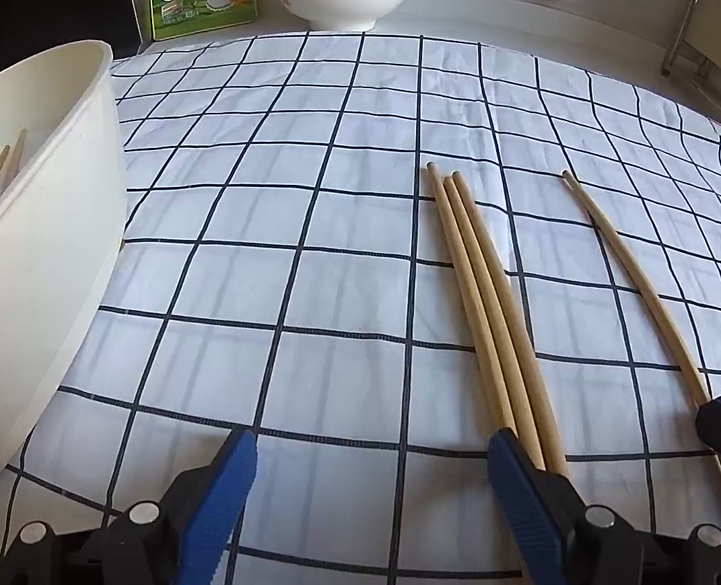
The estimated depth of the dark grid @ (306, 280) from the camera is 6.3 inches.
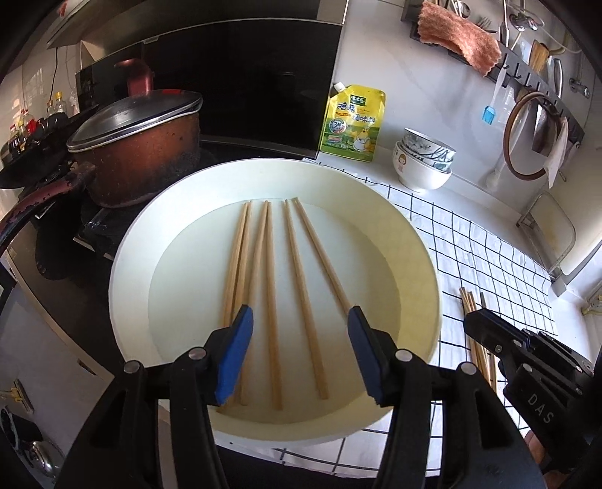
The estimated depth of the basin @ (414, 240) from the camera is 8.7 inches.
